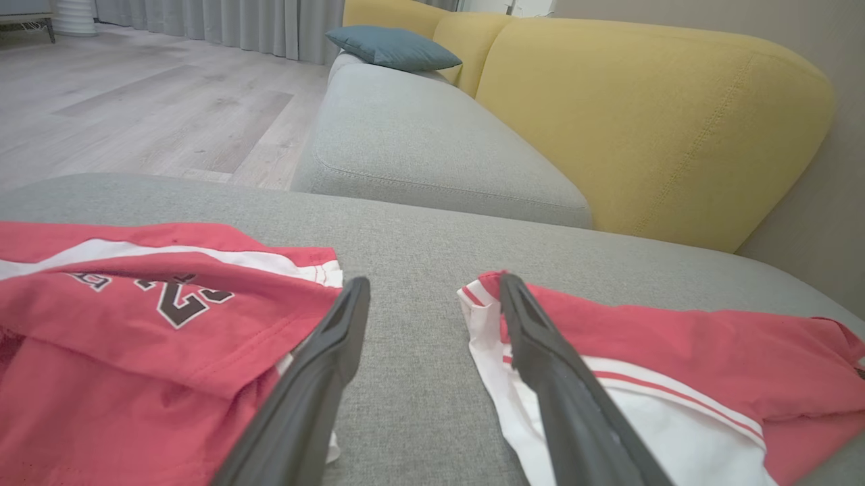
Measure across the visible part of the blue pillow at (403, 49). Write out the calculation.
Actual size ≈ 64.5 cm
Edge pixels: (326, 33), (460, 62)
Size in pixels = sqrt((460 - 326)^2 + (62 - 33)^2) = 137 px
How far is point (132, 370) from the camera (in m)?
0.127
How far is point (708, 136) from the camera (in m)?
0.515
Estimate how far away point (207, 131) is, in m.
1.278
